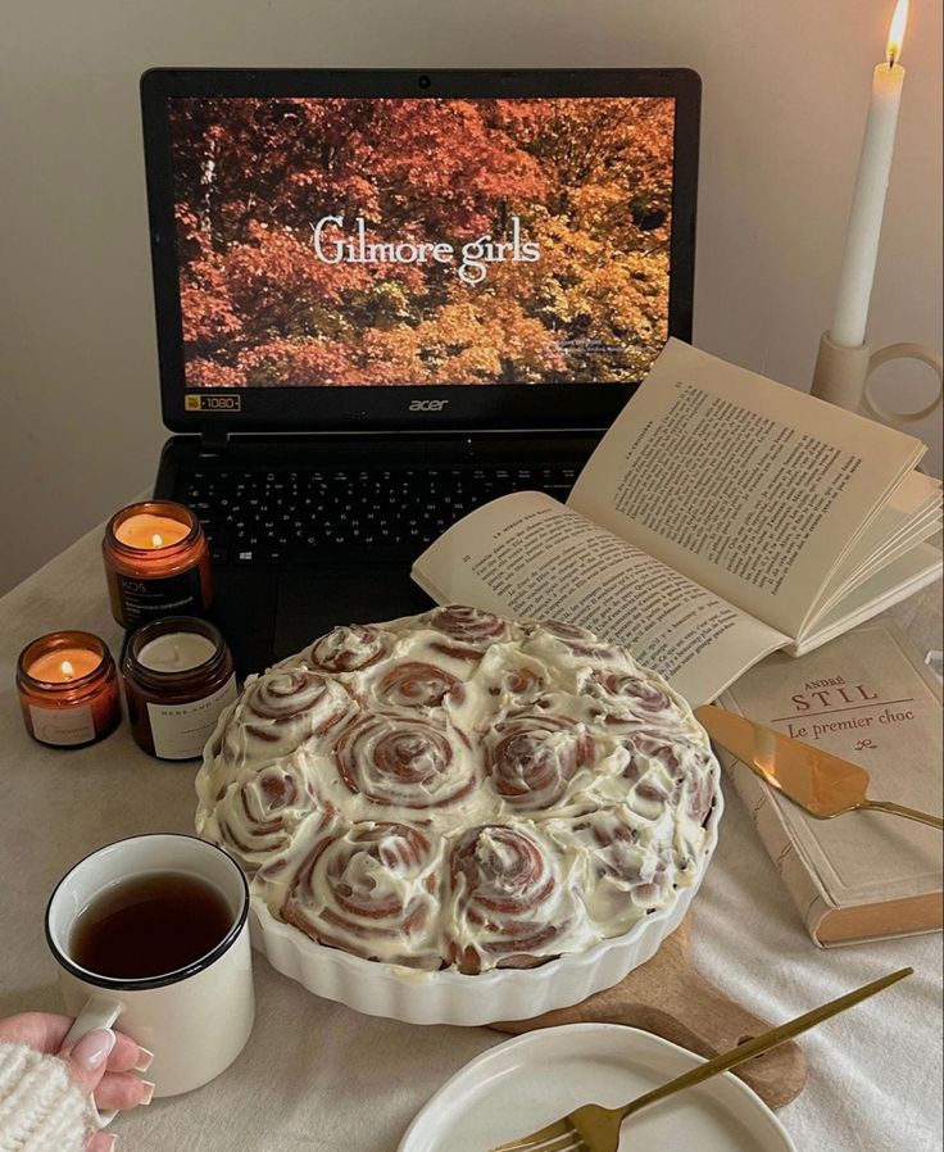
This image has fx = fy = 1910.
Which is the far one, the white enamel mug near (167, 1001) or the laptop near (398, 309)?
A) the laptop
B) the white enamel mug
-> A
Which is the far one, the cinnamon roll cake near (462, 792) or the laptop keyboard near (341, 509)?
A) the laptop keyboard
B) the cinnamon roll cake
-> A
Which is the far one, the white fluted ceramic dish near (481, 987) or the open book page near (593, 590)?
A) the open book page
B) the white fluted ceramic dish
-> A
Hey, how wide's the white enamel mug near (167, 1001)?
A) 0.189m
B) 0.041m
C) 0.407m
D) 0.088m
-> D
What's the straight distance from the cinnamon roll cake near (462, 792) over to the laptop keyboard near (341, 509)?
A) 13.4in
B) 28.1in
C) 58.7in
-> A
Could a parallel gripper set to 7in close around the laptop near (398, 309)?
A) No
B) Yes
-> A
